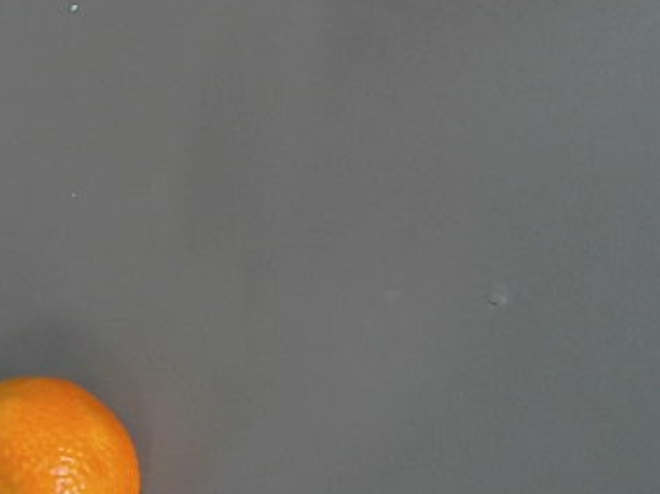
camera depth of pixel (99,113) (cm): 30
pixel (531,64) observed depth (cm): 27
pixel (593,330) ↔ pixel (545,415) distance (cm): 3
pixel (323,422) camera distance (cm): 28
